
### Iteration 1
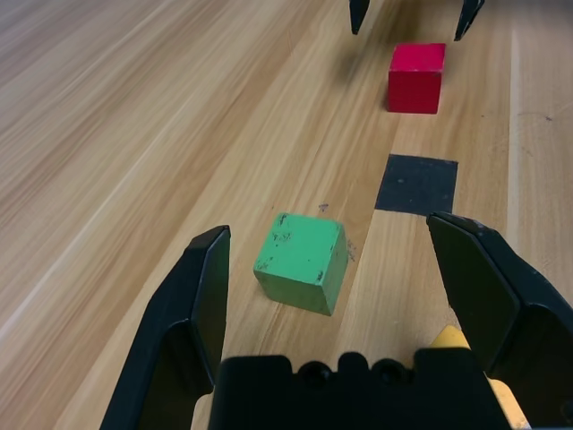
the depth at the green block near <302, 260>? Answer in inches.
7.5in.

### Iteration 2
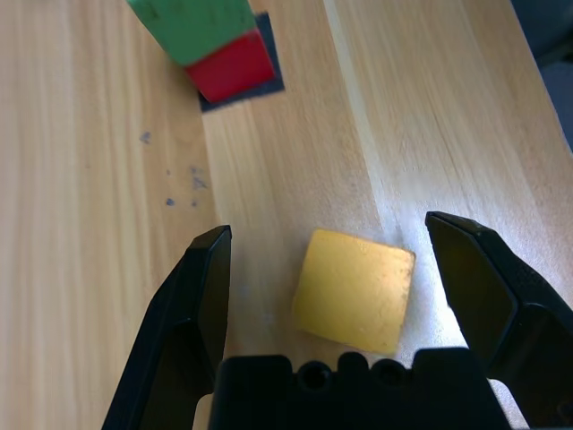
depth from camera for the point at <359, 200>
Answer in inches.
7.1in.
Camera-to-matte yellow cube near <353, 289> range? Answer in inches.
5.2in.
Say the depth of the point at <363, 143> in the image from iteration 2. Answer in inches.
7.3in.
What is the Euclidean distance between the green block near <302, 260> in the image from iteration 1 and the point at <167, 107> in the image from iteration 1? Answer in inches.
10.7in.

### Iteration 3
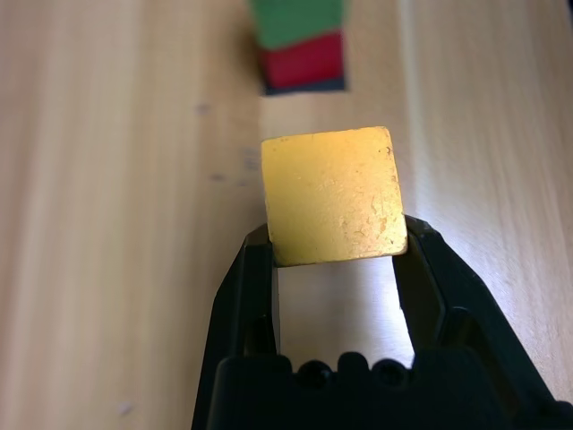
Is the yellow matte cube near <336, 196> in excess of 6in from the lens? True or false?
False.
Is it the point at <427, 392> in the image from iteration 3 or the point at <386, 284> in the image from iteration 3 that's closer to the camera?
The point at <427, 392> in the image from iteration 3.
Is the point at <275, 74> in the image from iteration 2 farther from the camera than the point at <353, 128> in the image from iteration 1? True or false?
False.
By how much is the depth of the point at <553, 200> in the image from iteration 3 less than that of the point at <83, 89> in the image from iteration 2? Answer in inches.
1.8in.
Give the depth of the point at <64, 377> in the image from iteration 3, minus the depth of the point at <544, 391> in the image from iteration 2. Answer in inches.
4.5in.
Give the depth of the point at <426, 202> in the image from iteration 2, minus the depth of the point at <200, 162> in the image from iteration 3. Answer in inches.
-1.2in.
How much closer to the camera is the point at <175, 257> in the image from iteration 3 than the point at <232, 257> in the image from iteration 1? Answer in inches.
2.2in.
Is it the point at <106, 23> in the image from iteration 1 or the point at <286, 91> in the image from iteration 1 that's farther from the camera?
The point at <106, 23> in the image from iteration 1.
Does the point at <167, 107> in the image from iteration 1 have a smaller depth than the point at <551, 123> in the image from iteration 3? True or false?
False.
